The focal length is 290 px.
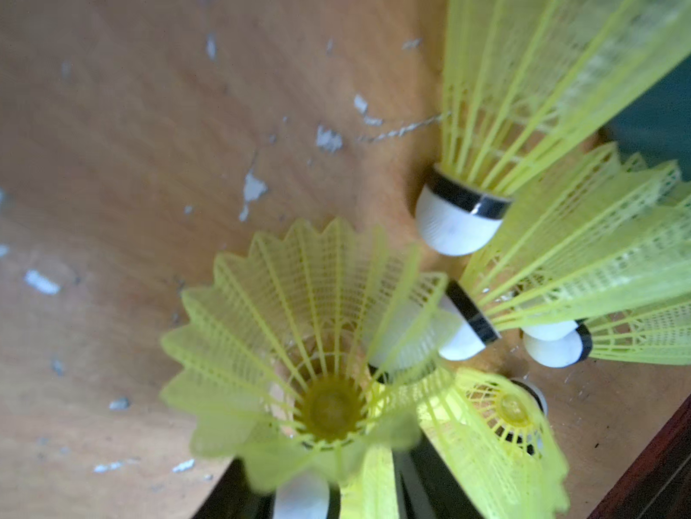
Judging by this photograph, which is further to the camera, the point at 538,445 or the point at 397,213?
the point at 538,445

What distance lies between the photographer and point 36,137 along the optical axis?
56 mm

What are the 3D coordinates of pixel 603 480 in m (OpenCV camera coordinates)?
(0.384, 0.310, 0.458)

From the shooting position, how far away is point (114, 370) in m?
0.079

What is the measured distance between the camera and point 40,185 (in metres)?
0.059

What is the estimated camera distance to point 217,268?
0.263 ft

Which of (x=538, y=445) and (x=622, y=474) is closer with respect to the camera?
(x=538, y=445)

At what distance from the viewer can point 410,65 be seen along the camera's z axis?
0.282 ft

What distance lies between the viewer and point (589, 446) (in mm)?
340

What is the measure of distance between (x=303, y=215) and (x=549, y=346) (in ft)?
0.470

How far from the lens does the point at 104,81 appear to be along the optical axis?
0.058 meters

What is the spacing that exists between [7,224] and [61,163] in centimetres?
1.7

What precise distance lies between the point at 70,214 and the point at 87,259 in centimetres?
1.1

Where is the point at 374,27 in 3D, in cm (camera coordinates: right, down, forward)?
(0.7, -5.8, 7.8)

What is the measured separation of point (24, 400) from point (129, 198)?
5.9 cm

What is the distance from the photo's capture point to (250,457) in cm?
6.5

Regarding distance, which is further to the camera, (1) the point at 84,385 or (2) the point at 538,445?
(2) the point at 538,445

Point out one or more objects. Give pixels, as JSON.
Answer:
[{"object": "shuttlecock", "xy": [310, 324]}]
